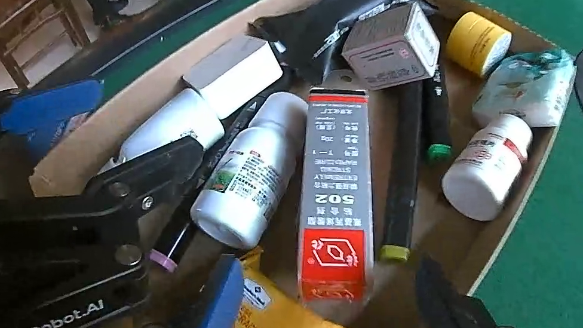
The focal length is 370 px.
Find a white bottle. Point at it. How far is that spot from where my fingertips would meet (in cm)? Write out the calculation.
Where the fingertips would meet: pixel (330, 269), depth ≈ 12.9 cm
White bottle: pixel (238, 201), depth ≈ 14.8 cm
Ahead = object depth - fingertip depth = 14.8 - 12.9 = 1.9 cm
Right of the fingertips ≈ -3.8 cm
Down from the fingertips ≈ -2.3 cm
Straight-line distance = √(ahead² + right² + down²) = √(1.9² + (-3.8)² + (-2.3)²) = 4.8 cm
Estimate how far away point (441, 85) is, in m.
0.214
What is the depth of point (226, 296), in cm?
9.8
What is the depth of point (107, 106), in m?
0.185
